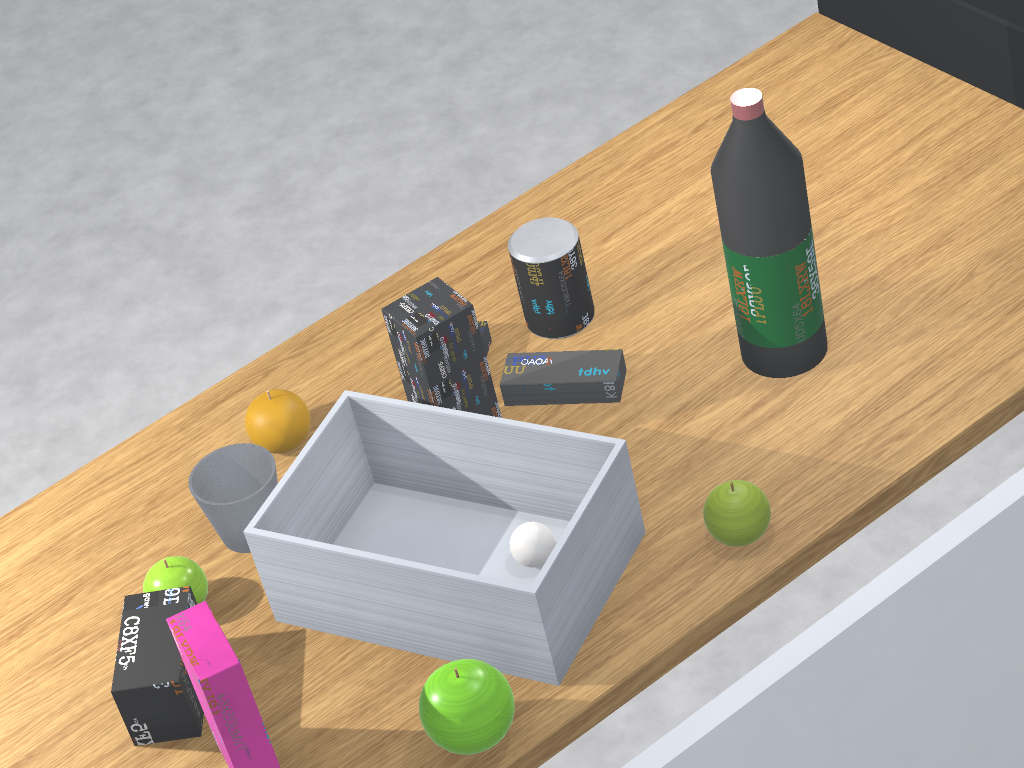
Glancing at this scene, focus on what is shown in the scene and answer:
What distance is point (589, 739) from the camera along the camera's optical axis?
9.875 ft

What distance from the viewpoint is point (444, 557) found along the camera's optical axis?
2.31 meters

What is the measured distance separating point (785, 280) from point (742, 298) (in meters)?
0.05

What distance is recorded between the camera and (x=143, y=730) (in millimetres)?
2190

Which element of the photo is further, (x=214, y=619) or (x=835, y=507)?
(x=835, y=507)

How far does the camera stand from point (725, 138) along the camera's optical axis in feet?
7.49

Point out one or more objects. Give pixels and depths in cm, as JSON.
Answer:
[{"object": "bottle", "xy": [768, 243], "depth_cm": 230.9}]

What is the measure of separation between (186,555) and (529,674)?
411mm

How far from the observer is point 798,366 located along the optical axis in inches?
94.91

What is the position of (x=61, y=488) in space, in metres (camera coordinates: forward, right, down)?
(2.500, -0.466, 0.108)

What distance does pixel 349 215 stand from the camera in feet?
12.99

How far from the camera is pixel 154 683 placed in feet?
7.06

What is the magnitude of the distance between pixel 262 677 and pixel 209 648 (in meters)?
0.20

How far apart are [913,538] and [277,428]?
3.503ft

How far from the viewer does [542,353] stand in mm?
2472

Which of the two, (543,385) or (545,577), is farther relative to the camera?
(543,385)

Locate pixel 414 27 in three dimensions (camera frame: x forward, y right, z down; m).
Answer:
(4.363, -0.176, -0.644)
